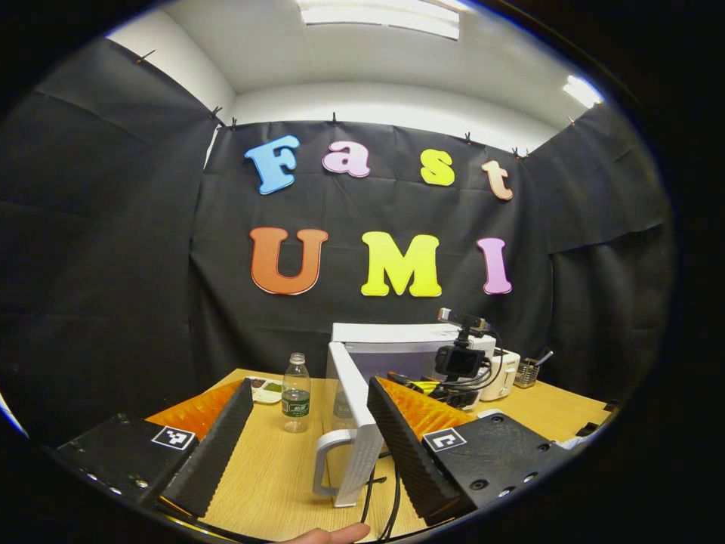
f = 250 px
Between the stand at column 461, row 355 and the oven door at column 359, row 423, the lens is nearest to the oven door.
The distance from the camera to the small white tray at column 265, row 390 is 55.6 cm.
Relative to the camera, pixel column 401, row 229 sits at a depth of 99.6 cm.
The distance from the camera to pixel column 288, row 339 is 83.0 cm.
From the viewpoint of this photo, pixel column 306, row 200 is 93.2 cm away.
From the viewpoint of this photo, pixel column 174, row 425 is 5.9 cm away.
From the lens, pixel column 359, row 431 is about 16.5 cm away.
